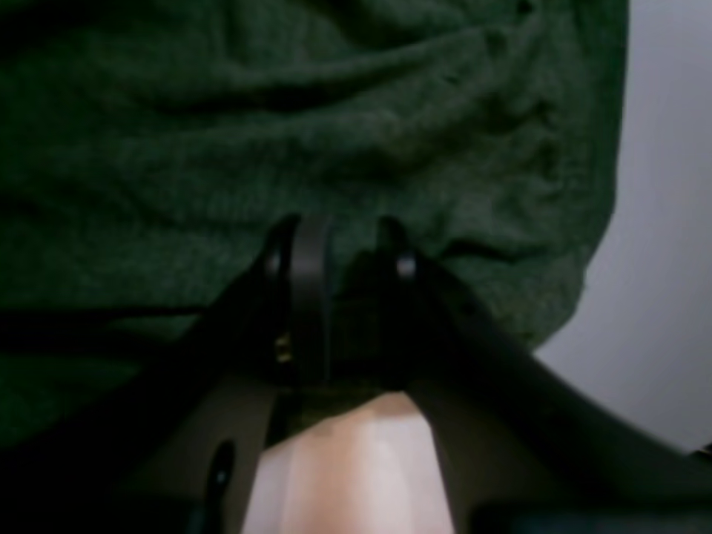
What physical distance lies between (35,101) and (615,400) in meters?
0.208

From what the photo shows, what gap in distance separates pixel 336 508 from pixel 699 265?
0.533 ft

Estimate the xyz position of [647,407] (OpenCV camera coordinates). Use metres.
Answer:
(0.111, 0.053, 0.155)

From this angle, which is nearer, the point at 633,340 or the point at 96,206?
the point at 96,206

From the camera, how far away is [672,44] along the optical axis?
6.03 inches

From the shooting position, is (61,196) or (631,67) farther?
(631,67)

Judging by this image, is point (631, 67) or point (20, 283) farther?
point (631, 67)

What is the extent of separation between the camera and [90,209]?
0.341ft

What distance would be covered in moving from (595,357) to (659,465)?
0.116m

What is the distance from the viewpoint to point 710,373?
0.161 metres

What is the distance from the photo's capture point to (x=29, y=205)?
102 mm

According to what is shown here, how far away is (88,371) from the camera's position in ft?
0.346

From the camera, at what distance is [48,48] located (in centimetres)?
10.1

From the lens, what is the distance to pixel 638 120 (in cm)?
15.1

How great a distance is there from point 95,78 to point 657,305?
0.199 metres

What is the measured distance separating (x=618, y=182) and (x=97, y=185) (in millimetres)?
169

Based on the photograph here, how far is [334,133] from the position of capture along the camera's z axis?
110 millimetres

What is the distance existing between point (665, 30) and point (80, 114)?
20.0 centimetres

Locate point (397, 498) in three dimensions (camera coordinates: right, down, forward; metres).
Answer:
(0.013, 0.075, 0.132)

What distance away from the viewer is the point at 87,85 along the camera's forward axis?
10.4 centimetres

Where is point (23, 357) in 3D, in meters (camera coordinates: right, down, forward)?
(-0.086, 0.023, 0.103)
